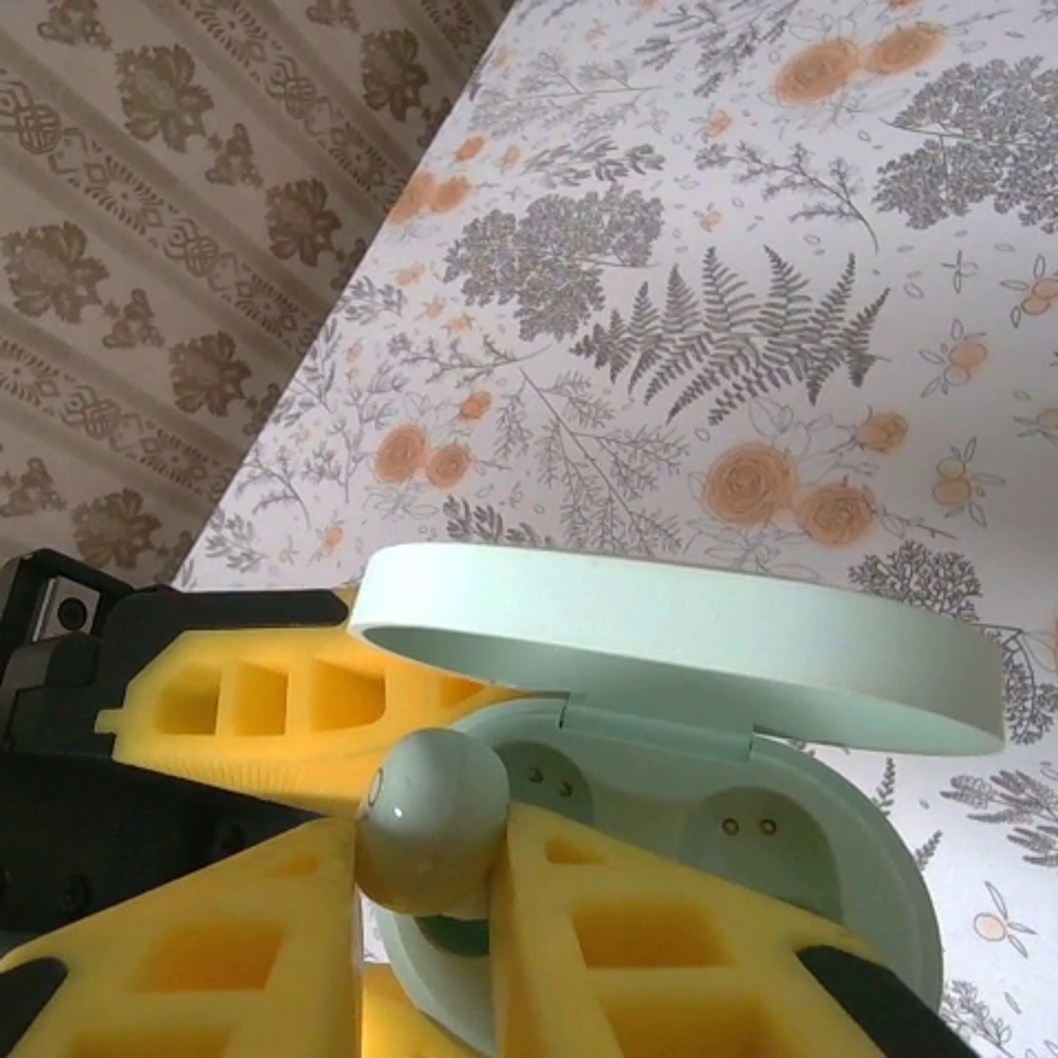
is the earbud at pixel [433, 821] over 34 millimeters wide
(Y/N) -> N.
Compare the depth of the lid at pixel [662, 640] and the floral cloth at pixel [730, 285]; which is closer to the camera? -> The lid.
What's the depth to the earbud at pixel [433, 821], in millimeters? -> 83 millimeters.
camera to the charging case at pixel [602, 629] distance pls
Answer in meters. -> 0.066 meters.
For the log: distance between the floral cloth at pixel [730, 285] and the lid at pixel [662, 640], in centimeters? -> 41.5 centimeters.
